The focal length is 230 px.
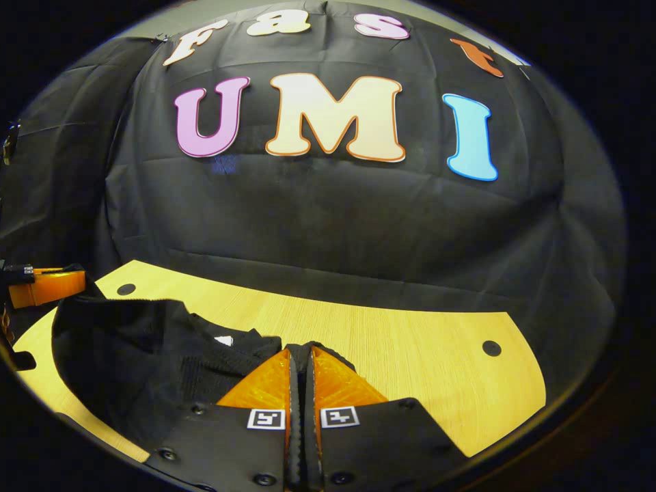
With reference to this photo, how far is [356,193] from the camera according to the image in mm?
553

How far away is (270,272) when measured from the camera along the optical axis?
0.66 metres

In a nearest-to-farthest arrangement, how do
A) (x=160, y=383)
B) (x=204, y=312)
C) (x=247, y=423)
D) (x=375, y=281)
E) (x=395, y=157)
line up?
1. (x=247, y=423)
2. (x=160, y=383)
3. (x=204, y=312)
4. (x=395, y=157)
5. (x=375, y=281)

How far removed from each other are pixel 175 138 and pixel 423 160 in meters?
0.75

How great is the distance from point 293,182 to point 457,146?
0.46m

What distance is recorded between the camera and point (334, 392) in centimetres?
8.1

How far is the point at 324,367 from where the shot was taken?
10.5 centimetres

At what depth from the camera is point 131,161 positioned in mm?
559

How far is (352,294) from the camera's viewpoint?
25.84 inches

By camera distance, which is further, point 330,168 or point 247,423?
point 330,168

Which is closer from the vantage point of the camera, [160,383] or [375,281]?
[160,383]

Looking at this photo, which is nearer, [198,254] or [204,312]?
[204,312]

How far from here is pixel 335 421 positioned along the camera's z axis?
5.6 cm

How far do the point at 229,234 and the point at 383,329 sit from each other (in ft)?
1.68

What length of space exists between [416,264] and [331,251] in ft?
0.81

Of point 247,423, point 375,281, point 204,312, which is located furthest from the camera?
point 375,281

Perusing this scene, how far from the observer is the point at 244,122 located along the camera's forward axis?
1.681ft

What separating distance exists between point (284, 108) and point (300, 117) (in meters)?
0.06

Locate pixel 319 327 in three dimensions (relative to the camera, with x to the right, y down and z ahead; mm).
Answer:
(-11, 156, 359)

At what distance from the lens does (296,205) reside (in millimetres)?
579

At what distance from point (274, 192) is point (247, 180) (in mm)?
90

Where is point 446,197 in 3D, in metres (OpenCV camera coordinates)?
(0.317, -0.152, 0.528)

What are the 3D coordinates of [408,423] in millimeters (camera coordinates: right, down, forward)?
(33, 69, 51)
